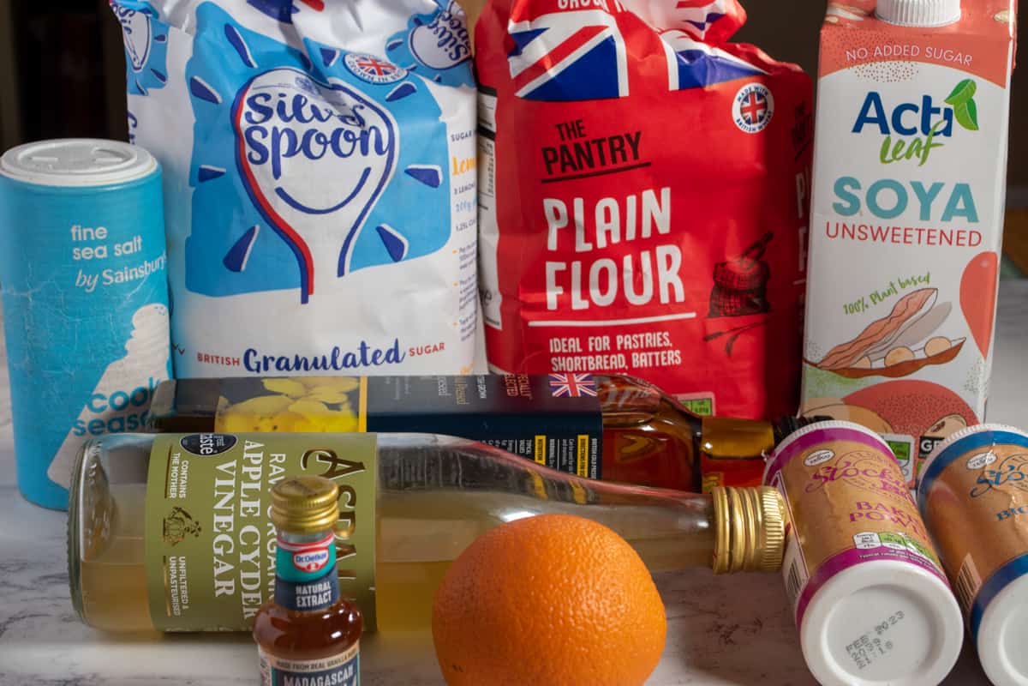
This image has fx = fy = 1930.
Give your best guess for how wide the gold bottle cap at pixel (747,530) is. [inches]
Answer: ~1.2 inches
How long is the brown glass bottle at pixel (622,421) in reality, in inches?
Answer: ~10.3 inches
